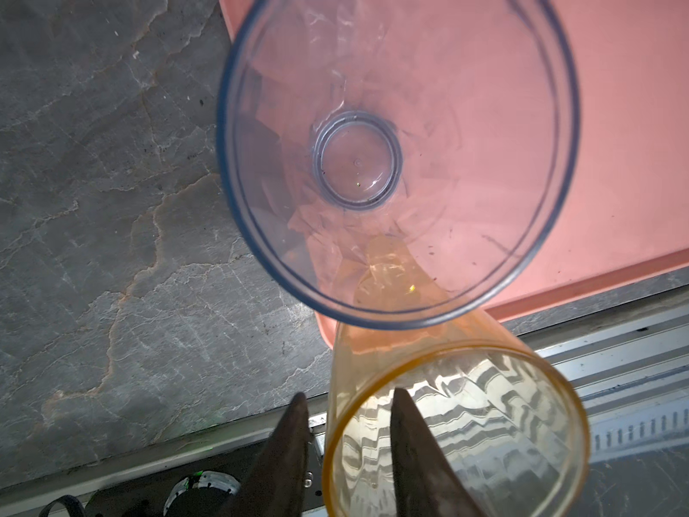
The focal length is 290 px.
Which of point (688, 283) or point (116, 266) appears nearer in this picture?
point (116, 266)

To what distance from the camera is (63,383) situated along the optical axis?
0.236 m

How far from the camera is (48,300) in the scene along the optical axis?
21.8 cm

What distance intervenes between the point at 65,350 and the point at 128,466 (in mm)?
108

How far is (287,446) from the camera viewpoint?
7.6 cm

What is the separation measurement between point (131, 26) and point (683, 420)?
541 mm

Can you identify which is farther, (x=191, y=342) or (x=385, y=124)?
(x=191, y=342)

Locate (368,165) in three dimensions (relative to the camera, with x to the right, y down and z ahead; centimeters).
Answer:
(1.7, -6.1, 19.9)

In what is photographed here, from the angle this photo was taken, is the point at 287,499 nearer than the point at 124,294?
Yes

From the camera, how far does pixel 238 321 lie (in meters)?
0.229

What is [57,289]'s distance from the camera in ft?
0.709

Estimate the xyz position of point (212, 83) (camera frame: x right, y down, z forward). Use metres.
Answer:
(-0.085, -0.106, 0.185)

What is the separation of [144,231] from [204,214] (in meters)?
0.044

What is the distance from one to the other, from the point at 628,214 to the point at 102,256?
39.6 cm

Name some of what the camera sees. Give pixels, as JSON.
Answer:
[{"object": "tall blue-tinted clear tumbler", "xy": [358, 165]}]

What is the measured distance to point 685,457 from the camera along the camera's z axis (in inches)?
11.21

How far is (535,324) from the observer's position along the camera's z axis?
0.803 feet

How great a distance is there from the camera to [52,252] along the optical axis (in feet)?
0.685
